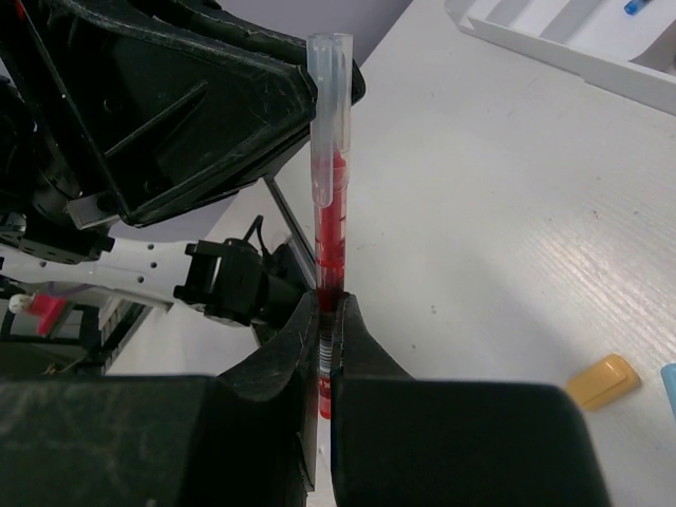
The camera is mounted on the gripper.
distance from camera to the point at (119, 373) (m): 0.831
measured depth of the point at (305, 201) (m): 0.602
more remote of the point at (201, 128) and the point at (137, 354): point at (137, 354)
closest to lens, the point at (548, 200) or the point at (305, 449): point at (305, 449)
